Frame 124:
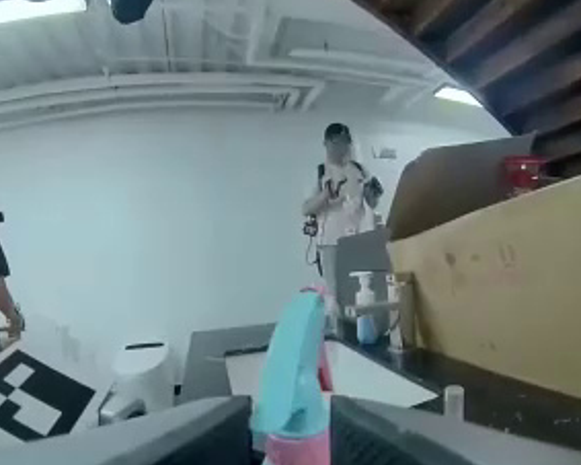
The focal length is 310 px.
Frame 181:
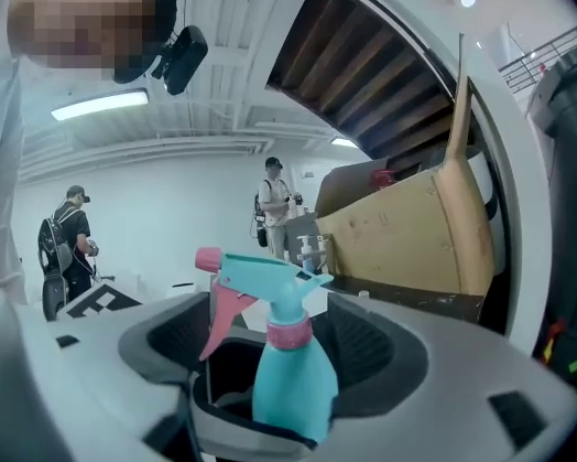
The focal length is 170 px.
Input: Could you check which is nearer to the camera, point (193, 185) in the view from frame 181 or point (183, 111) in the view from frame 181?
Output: Point (183, 111) in the view from frame 181.
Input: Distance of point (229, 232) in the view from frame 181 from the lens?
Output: 2.5 m.
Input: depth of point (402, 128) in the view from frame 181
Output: 1.5 m.
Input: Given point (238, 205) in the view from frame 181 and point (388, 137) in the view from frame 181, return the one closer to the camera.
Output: Point (388, 137) in the view from frame 181.
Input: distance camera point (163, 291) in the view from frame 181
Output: 2.0 m.
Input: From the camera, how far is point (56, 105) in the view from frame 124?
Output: 2.2 m.
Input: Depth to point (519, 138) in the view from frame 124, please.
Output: 0.7 m.
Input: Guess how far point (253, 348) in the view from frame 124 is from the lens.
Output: 0.7 m.
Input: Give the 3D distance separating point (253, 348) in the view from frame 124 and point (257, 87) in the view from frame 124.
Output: 2.3 m.
